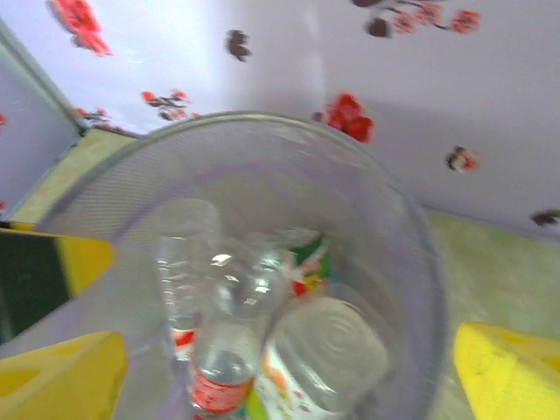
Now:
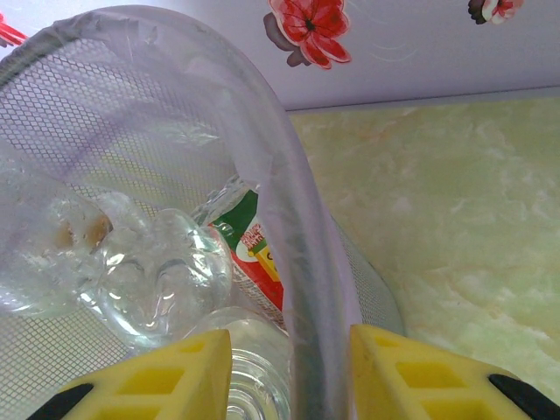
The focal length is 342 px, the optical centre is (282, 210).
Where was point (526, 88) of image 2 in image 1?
[466, 216]
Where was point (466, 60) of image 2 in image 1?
[436, 187]
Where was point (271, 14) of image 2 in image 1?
[321, 113]
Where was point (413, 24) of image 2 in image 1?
[412, 154]
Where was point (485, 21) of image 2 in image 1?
[453, 169]
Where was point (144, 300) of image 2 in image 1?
[211, 292]
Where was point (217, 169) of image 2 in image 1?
[287, 215]
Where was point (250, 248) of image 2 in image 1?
[302, 274]
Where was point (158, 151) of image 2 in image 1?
[252, 192]
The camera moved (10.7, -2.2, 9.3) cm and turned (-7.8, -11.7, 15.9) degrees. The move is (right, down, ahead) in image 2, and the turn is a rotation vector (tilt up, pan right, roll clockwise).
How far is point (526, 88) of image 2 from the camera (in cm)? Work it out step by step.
Match in image 1: (466, 216)
Lens distortion: small
With the camera's turn undone = (466, 216) rotated by (7.8, 11.7, -15.9) degrees = (559, 97)
Parallax in x = 559 - 526 = 33 px
Pixels from centre = 559 - 282 = 277 px
Depth = (focal length × move right - pixels from centre × move ahead) / parallax = (342 × 10.7 - 277 × 9.3) / 33 = (3659.4 - 2576.1) / 33 = 1083.3 / 33 = 32.8 cm
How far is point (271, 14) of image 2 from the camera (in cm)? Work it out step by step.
Match in image 1: (321, 113)
Lens distortion: small
With the camera's turn undone = (321, 113) rotated by (7.8, 11.7, -15.9) degrees = (359, 38)
Parallax in x = 359 - 271 = 88 px
Pixels from centre = 359 - 282 = 77 px
Depth = (focal length × move right - pixels from centre × move ahead) / parallax = (342 × 10.7 - 77 × 9.3) / 88 = (3659.4 - 716.1) / 88 = 2943.3 / 88 = 33.4 cm
